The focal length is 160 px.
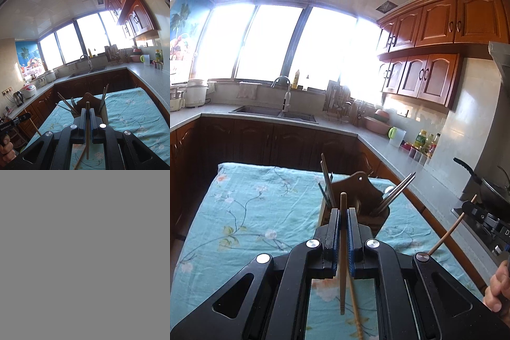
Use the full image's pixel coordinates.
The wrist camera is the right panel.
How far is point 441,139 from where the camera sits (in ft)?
2.94

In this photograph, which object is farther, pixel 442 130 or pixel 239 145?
pixel 239 145

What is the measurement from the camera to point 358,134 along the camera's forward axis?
4.539ft

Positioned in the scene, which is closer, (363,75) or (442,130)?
(442,130)

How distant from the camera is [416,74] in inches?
42.03

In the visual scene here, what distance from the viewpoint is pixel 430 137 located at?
3.950 ft

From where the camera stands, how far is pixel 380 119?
1.74 meters

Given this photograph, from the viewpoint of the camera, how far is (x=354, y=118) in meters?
1.70

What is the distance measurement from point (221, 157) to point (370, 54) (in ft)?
6.59

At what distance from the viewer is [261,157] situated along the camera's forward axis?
4.158 ft

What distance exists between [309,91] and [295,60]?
18.23 inches

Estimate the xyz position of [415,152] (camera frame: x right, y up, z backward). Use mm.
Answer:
(585, 138, -1155)

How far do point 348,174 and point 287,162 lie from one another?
1.817 ft

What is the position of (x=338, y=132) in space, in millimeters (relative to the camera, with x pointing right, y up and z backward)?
(-10, 313, -1337)

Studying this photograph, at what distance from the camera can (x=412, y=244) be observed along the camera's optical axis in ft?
1.41

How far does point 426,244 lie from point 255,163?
53.42 inches

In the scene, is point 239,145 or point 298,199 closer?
point 298,199
